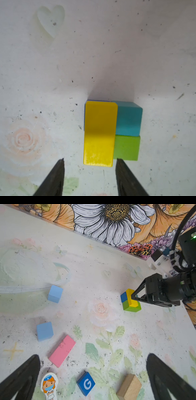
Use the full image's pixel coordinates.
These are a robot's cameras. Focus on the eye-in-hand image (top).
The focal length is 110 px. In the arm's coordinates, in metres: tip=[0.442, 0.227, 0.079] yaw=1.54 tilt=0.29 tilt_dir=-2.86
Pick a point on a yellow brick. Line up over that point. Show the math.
Yellow brick: at (98, 134)
Spot straight below the gripper: (90, 151)
Gap right in the picture ≈ 0.008 m
Gap up in the picture ≈ 0.017 m
Picture right, in the arm's axes = (cos(yaw), sin(yaw)) = (cos(1.54), sin(1.54)) = (0.031, 1.000)
Picture up, in the arm's axes = (-sin(yaw), cos(yaw)) = (-1.000, 0.031)
Move = gap right × picture right + gap up × picture up = 0.008 × (0.031, 1.000) + 0.017 × (-1.000, 0.031) = (-0.017, 0.009) m
Goal = tip + move = (0.442, 0.227) + (-0.017, 0.009) = (0.425, 0.236) m
Distance to move = √((-0.017)² + 0.009²) = 0.019 m
Lined up before the move (within 0.02 m)? 0.019 < 0.02, so yes
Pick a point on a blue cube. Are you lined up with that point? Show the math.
Blue cube: at (128, 118)
Spot straight below the gripper: (90, 151)
Gap right in the picture ≈ 0.039 m
Gap up in the picture ≈ 0.027 m
Picture right, in the arm's axes = (cos(yaw), sin(yaw)) = (cos(1.54), sin(1.54)) = (0.031, 1.000)
Picture up, in the arm's axes = (-sin(yaw), cos(yaw)) = (-1.000, 0.031)
Move = gap right × picture right + gap up × picture up = 0.039 × (0.031, 1.000) + 0.027 × (-1.000, 0.031) = (-0.026, 0.040) m
Goal = tip + move = (0.442, 0.227) + (-0.026, 0.040) = (0.416, 0.267) m
Distance to move = √((-0.026)² + 0.040²) = 0.048 m
Lined up (within 0.02 m)? 0.048 ≥ 0.02, so no
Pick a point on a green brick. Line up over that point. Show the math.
Green brick: at (126, 148)
Spot straight below the gripper: (90, 151)
Gap right in the picture ≈ 0.039 m
Gap up in the picture ≈ -0.005 m, ignoring height (the point only appears above the landing spot because of the viewpoint)
Picture right, in the arm's axes = (cos(yaw), sin(yaw)) = (cos(1.54), sin(1.54)) = (0.031, 1.000)
Picture up, in the arm's axes = (-sin(yaw), cos(yaw)) = (-1.000, 0.031)
Move = gap right × picture right + gap up × picture up = 0.039 × (0.031, 1.000) + (-0.005) × (-1.000, 0.031) = (0.006, 0.039) m
Goal = tip + move = (0.442, 0.227) + (0.006, 0.039) = (0.448, 0.266) m
Distance to move = √(0.006² + 0.039²) = 0.039 m
Lined up before the move (within 0.02 m)? 0.039 ≥ 0.02, so no
